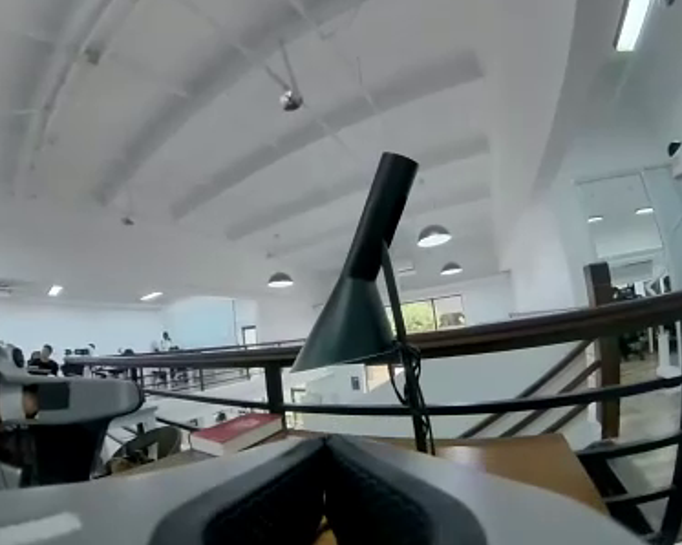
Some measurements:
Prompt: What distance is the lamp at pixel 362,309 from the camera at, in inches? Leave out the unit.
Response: 14.0

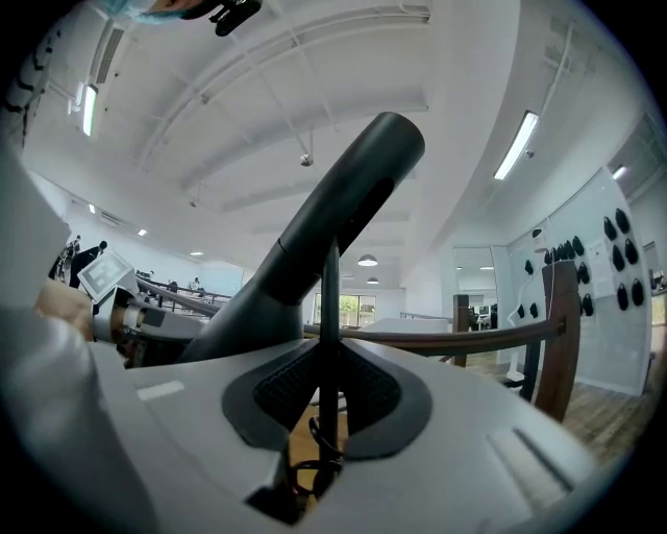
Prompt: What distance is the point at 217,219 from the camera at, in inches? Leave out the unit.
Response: 195.1

